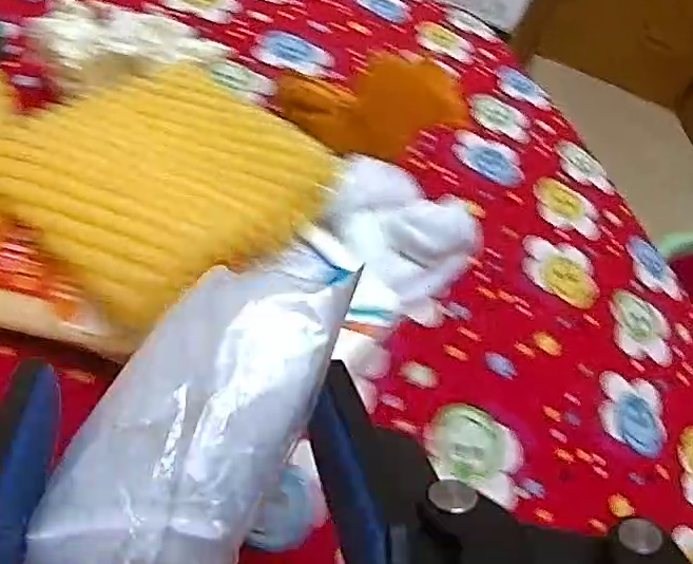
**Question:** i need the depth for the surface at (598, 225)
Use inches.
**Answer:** 12.5

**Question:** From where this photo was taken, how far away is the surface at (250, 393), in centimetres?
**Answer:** 9.5

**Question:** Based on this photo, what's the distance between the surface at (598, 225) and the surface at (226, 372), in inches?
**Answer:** 10.7

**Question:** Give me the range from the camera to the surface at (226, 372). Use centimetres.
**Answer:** 9.6

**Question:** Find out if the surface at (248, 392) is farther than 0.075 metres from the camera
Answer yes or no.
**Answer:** Yes

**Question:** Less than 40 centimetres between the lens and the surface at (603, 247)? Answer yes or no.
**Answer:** Yes

